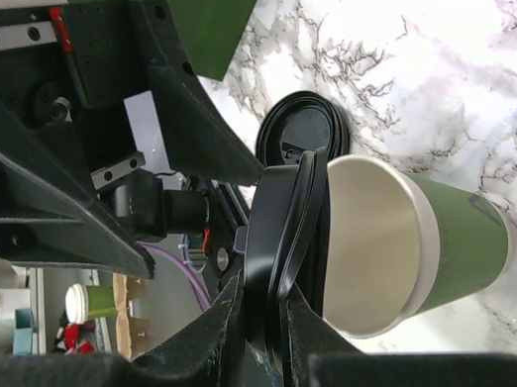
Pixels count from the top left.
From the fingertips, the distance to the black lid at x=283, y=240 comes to 3.2 cm.
